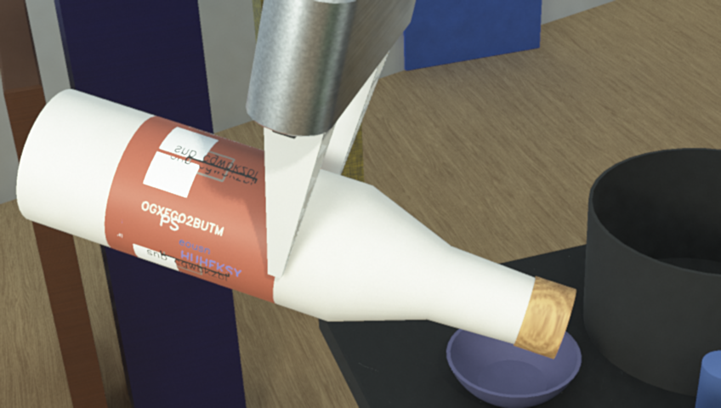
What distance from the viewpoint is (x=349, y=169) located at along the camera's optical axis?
2.77 metres

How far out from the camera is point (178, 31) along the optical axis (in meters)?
1.72

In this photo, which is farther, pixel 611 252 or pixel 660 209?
pixel 660 209

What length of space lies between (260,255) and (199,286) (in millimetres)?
1536

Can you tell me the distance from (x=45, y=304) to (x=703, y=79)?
2.17 meters

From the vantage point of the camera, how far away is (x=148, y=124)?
0.47 meters

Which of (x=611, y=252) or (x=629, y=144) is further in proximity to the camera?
(x=629, y=144)

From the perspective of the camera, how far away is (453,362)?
869 mm

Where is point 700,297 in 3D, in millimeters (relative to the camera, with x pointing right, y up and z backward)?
(249, -68, -815)

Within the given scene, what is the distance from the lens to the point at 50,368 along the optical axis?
2437mm

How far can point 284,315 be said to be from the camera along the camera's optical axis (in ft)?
8.43

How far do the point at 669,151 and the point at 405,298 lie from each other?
58.3 cm

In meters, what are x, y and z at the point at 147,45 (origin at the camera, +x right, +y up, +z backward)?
(-0.328, 0.244, -1.714)

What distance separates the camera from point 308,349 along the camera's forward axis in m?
2.46

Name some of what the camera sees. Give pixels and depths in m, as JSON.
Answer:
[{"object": "bottle", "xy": [223, 227], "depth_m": 0.445}]

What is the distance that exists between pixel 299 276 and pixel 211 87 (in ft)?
9.61

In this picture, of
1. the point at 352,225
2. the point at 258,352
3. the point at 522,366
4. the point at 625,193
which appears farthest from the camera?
the point at 258,352

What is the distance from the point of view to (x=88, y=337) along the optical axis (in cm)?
184.7
